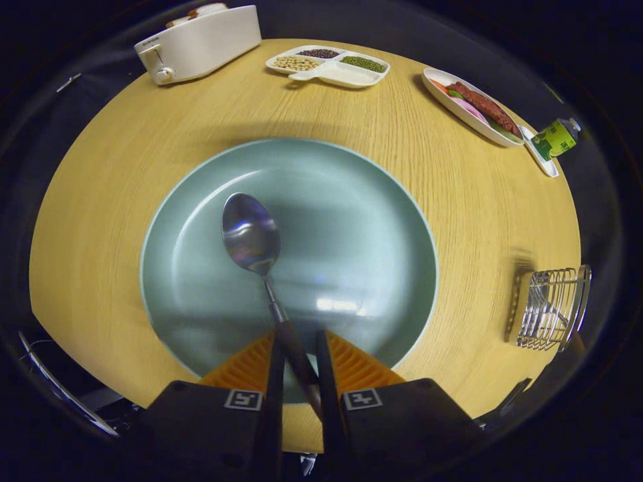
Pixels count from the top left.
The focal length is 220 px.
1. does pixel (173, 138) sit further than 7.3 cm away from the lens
yep
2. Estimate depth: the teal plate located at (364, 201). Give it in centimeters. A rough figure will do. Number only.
16
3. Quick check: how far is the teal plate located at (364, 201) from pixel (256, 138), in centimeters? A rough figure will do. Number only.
12
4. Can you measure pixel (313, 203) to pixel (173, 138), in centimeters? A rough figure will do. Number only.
18
